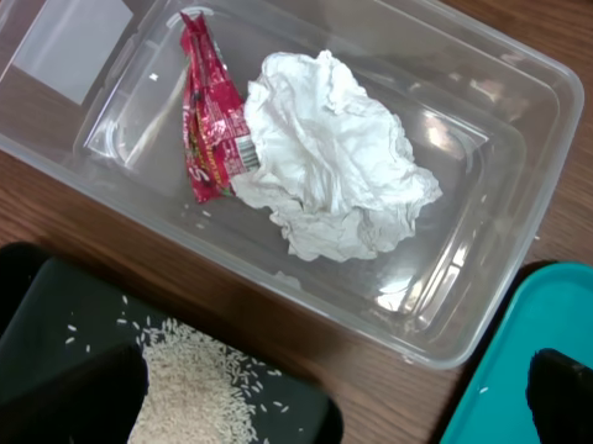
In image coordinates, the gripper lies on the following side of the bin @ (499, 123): left.
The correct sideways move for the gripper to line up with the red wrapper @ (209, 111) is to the left.
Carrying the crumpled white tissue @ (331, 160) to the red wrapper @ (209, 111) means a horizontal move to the left in the frame.
